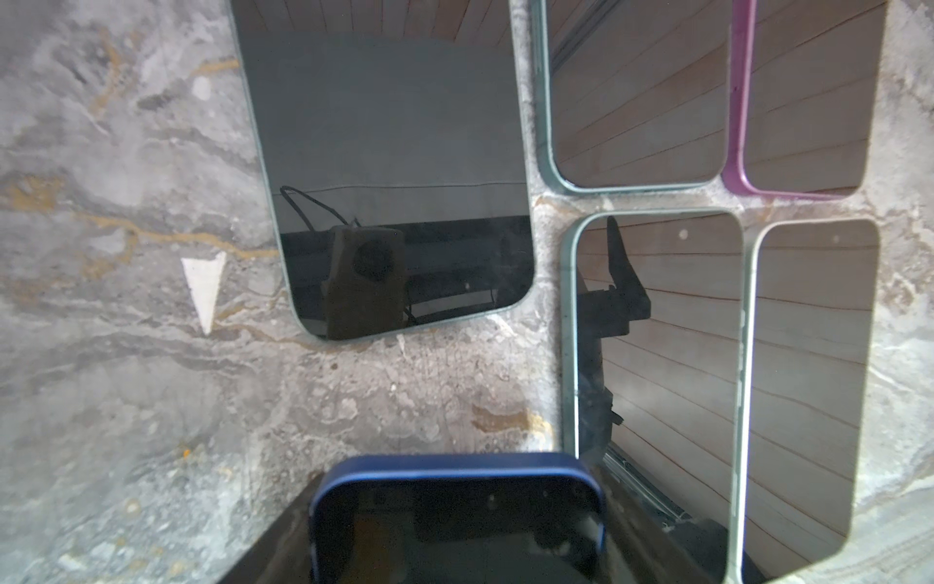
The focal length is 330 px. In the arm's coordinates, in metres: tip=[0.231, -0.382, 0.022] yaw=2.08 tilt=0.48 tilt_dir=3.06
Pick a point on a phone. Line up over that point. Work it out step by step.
Phone: at (384, 96)
Where the gripper would land: (455, 476)
Error right in the picture ~ -0.019 m
Error up in the picture ~ 0.101 m
Picture right, in the arm's axes = (cos(yaw), sin(yaw)) = (cos(2.08), sin(2.08)) = (-0.487, 0.873)
Picture up, in the arm's axes = (-sin(yaw), cos(yaw)) = (-0.873, -0.487)
Move = error right * picture right + error up * picture up = -0.019 * (-0.487, 0.873) + 0.101 * (-0.873, -0.487) = (-0.079, -0.066) m
New position = tip + move = (0.231, -0.382) + (-0.079, -0.066) = (0.152, -0.448) m
Length of the move = sqrt((-0.079)**2 + (-0.066)**2) = 0.103 m
Lined up already (within 0.02 m)? 0.103 >= 0.02, so no
